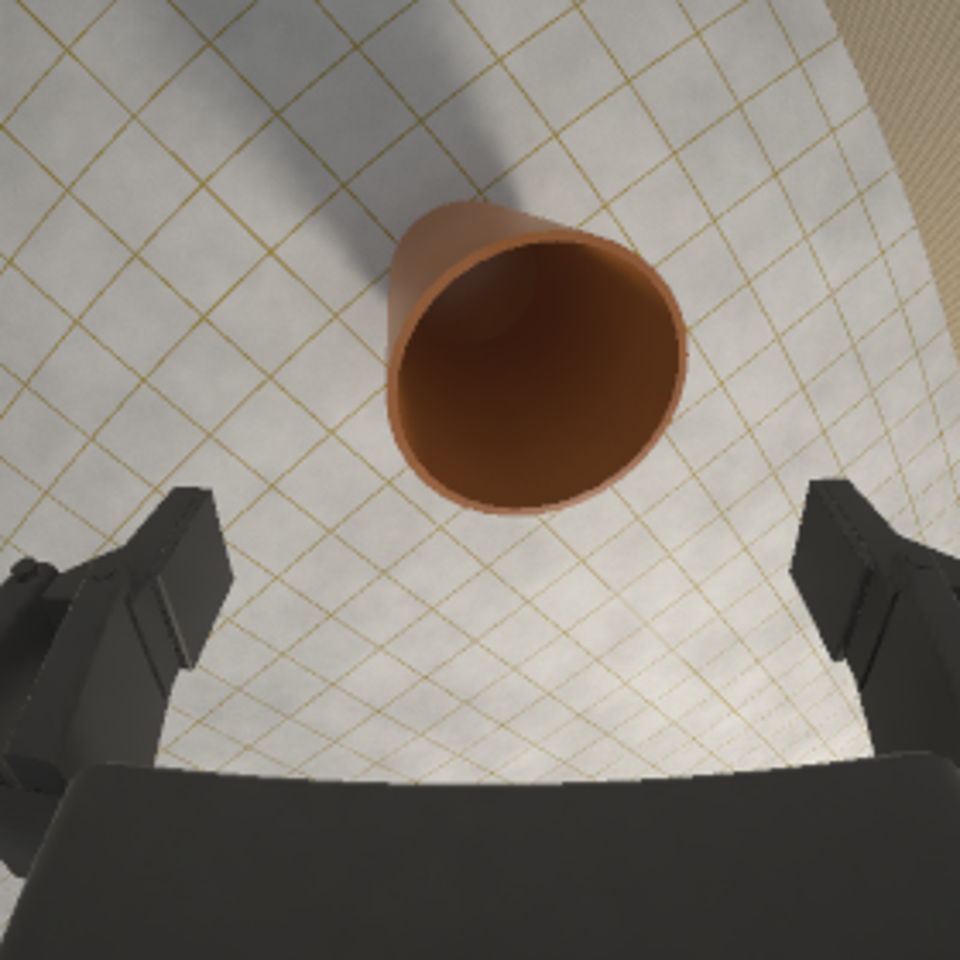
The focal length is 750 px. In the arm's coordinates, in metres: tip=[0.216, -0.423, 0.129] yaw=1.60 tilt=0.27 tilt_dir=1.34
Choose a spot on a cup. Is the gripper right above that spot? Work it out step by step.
Cup: pixel (526, 358)
Where the gripper would land: (405, 295)
Error right in the image ≈ 0.049 m
Error up in the image ≈ -0.043 m
Image right, in the arm's axes = (cos(yaw), sin(yaw)) = (cos(1.60), sin(1.60)) = (-0.029, 1.000)
Image up, in the arm's axes = (-sin(yaw), cos(yaw)) = (-1.000, -0.029)
Move = error right · image right + error up · image up = 0.049 · (-0.029, 1.000) + (-0.043) · (-1.000, -0.029) = (0.042, 0.050) m
Target = tip + move = (0.216, -0.423) + (0.042, 0.050) = (0.258, -0.373) m
Length of the move = √(0.042² + 0.050²) = 0.065 m
Lined up (within 0.02 m)? 0.065 ≥ 0.02, so no
